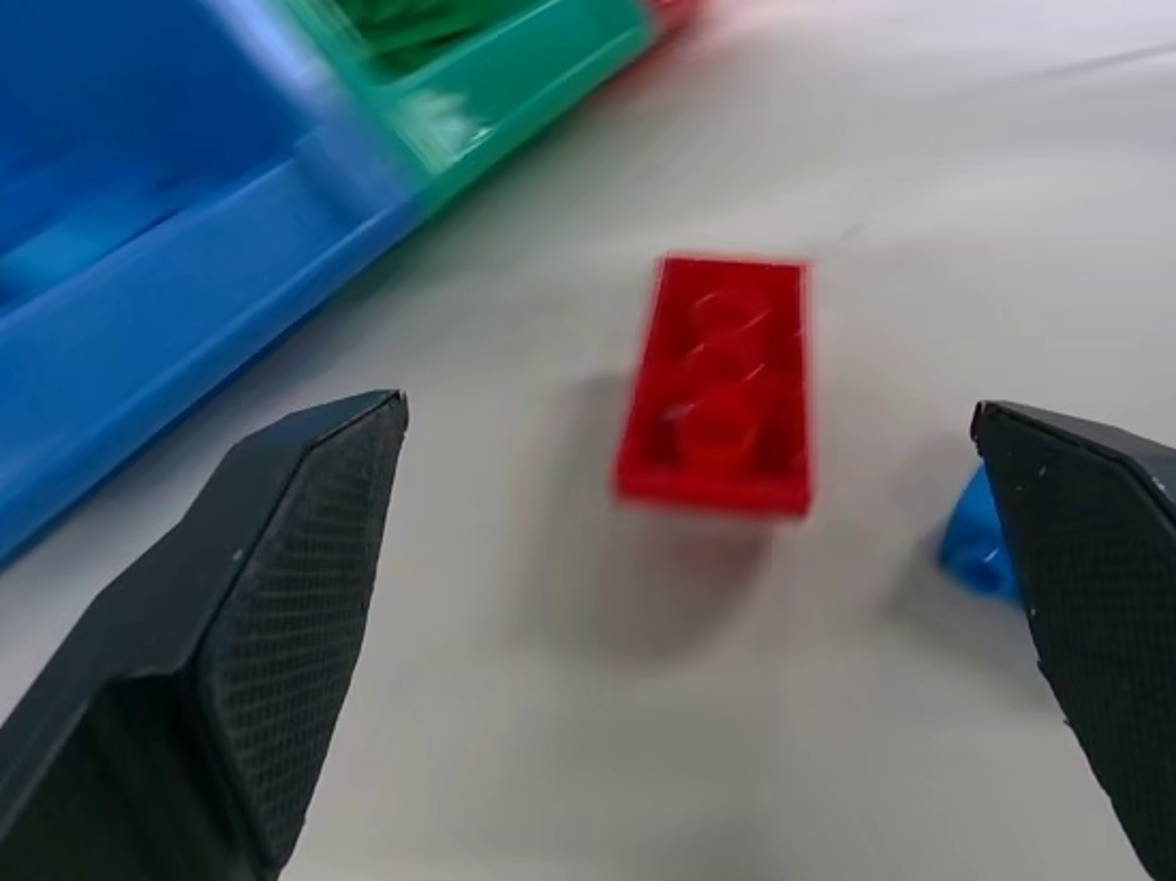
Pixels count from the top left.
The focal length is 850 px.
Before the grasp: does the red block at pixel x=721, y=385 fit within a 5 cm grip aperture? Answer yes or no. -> Yes
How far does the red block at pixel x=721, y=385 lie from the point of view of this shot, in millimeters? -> ~152 mm
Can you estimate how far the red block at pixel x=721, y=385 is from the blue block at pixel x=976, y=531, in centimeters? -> ~5 cm
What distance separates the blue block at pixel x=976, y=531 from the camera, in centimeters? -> ~14 cm
